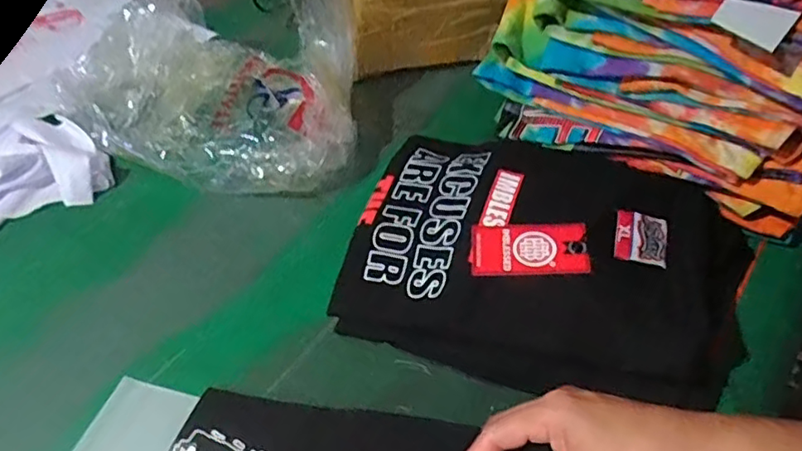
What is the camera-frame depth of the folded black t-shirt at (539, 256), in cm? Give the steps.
Edges: (351, 233), (744, 349)
True span across the view ≈ 34.0 cm
Span in pixels = √((744 − 351)² + (349 − 233)²) = 410 px
Focal length ≈ 600 px
Distance from the camera = focal length × true span ÷ span in pixels = 600 × 34.0 ÷ 410 = 49.8 cm
